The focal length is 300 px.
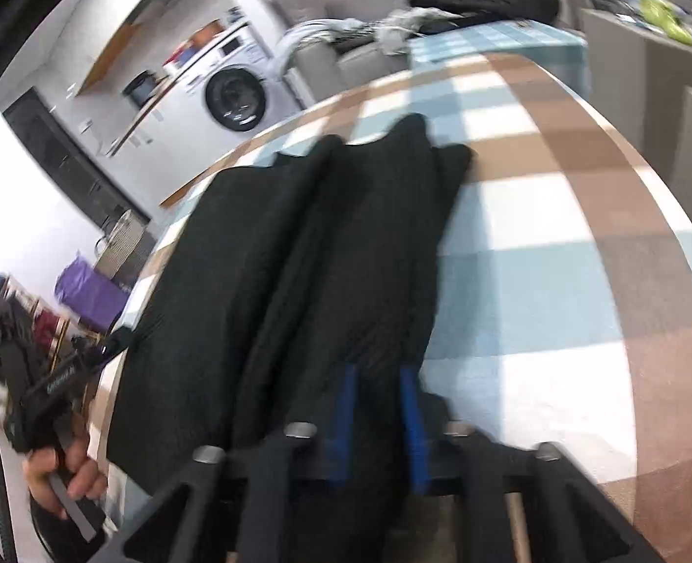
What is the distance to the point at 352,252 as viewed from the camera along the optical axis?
0.612 ft

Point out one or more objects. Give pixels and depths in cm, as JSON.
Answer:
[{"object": "garment", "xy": [273, 275], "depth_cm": 19.6}]

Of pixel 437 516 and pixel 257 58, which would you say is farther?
pixel 257 58

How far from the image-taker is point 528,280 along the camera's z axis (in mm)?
146

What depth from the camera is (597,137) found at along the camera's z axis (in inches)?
6.83

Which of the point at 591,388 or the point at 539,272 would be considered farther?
the point at 539,272

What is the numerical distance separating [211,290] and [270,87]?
6.571 feet

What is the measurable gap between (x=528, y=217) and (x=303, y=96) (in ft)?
6.25

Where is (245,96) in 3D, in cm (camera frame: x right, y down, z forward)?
(-73.8, -131.1, 176.0)

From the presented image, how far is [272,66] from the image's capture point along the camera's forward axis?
1.36 meters

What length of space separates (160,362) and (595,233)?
1.062 ft

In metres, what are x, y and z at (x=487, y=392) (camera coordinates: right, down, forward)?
(0.067, 0.052, 0.125)

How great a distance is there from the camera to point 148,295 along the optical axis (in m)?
0.39

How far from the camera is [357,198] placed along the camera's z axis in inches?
8.51

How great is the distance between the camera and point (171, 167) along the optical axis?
2.43m

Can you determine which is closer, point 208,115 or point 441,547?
point 441,547

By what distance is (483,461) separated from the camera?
0.191ft
